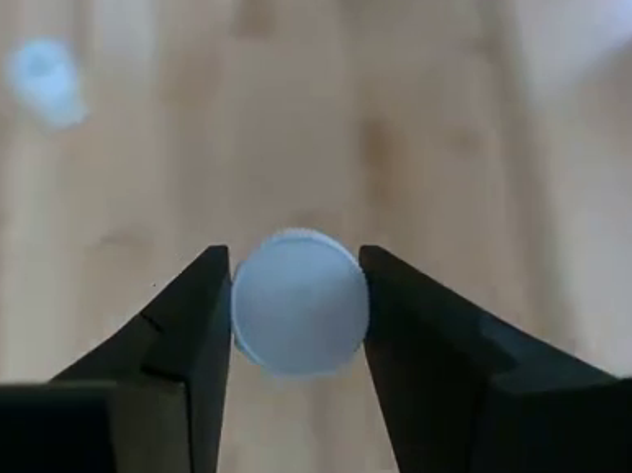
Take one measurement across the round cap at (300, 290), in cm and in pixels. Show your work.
Physical span: about 2.6 cm
Endpoints: (300, 229), (300, 375)
Span in the image = 375 - 229 = 146 px
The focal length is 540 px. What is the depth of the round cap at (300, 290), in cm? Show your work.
Depth = focal length * physical span / span in the image = 540 * 2.6 / 146 = 9.6 cm
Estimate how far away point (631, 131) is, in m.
0.381
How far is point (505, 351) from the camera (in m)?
0.065
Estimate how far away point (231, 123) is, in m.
0.356
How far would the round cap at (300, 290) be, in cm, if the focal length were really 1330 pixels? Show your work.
Depth = focal length * physical span / span in the image = 1330 * 2.6 / 146 = 23.7 cm
